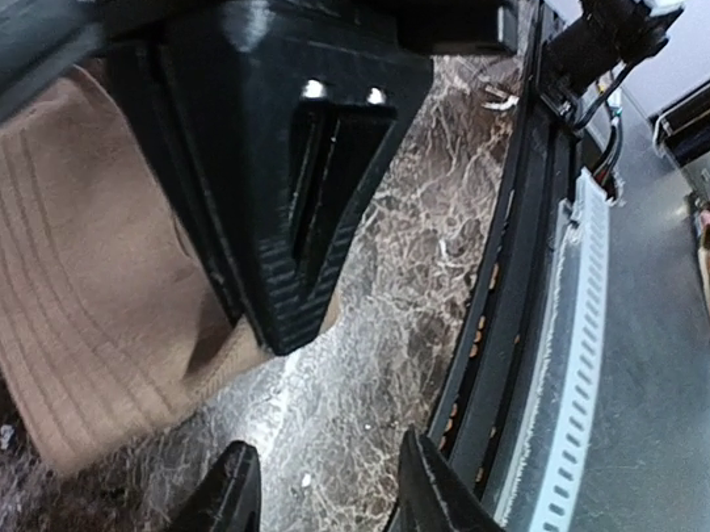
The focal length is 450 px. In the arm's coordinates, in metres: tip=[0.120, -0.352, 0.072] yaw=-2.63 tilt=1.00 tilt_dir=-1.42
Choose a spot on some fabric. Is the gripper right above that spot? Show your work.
Fabric: pixel (110, 334)
Going straight down, the gripper lands at: (238, 447)
Error right in the picture ≈ -0.048 m
Error up in the picture ≈ 0.029 m
Picture right, in the arm's axes = (cos(yaw), sin(yaw)) = (cos(-2.63), sin(-2.63)) = (-0.872, -0.490)
Picture up, in the arm's axes = (-sin(yaw), cos(yaw)) = (0.490, -0.872)
Move = error right × picture right + error up × picture up = -0.048 × (-0.872, -0.490) + 0.029 × (0.490, -0.872) = (0.056, -0.002) m
Target = tip + move = (0.120, -0.352) + (0.056, -0.002) = (0.176, -0.354) m
Length of the move = √(0.056² + (-0.002)²) = 0.056 m
Lined up (within 0.02 m)? 0.056 ≥ 0.02, so no
